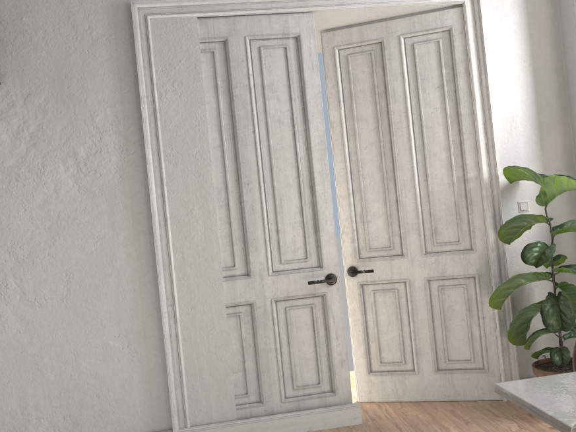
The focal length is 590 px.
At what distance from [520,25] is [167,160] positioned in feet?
8.75

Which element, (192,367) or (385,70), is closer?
(192,367)

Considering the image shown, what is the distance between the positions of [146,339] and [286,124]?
1693 mm

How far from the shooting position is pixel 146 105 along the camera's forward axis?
12.6ft

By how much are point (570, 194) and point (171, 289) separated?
2.88 m

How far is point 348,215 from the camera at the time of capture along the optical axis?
4.37 m

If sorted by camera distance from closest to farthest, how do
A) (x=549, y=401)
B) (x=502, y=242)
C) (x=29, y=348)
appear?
(x=549, y=401) < (x=29, y=348) < (x=502, y=242)

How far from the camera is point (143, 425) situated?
3802mm

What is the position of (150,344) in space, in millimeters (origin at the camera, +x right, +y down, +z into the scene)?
(-889, 835, 3818)

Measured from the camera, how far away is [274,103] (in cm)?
398

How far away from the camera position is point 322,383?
3.97 metres

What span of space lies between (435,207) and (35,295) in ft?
9.07

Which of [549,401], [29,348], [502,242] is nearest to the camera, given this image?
[549,401]

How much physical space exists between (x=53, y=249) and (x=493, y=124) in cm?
309

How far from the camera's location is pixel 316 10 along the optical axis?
399 centimetres

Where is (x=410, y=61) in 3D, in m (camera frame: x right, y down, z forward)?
(0.89, -1.13, 4.24)

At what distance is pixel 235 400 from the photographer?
391cm

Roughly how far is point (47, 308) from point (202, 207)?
1.16m

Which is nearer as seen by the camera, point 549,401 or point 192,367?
point 549,401

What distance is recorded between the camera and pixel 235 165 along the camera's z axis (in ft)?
12.9

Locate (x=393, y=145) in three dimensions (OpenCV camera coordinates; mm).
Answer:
(775, -518, 4275)

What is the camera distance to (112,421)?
3779 millimetres

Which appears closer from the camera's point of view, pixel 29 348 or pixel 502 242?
pixel 29 348
